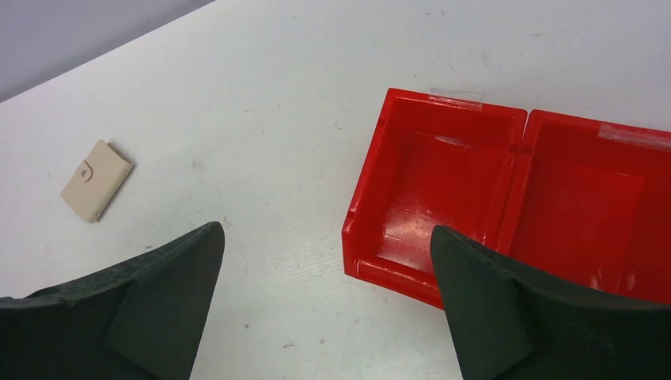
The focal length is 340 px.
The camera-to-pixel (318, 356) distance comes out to 0.364 m.
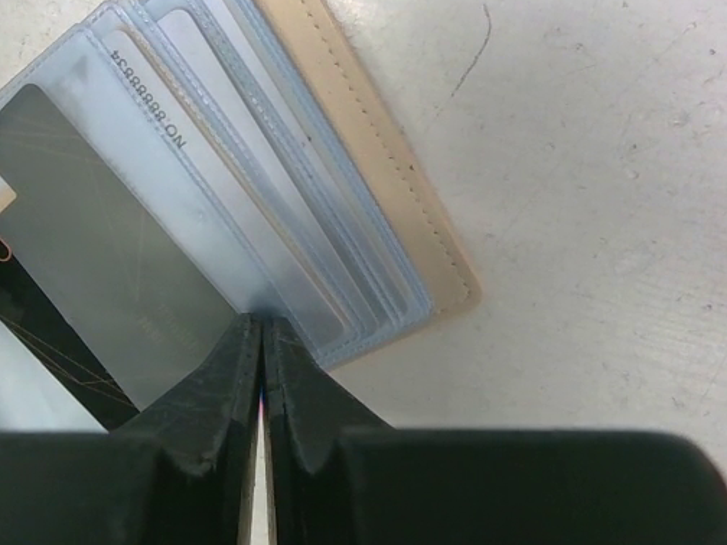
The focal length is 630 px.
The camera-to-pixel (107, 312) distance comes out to 0.151 m.
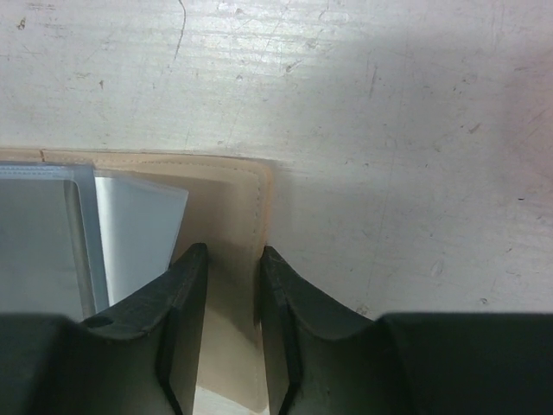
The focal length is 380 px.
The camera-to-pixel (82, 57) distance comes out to 0.135 m.
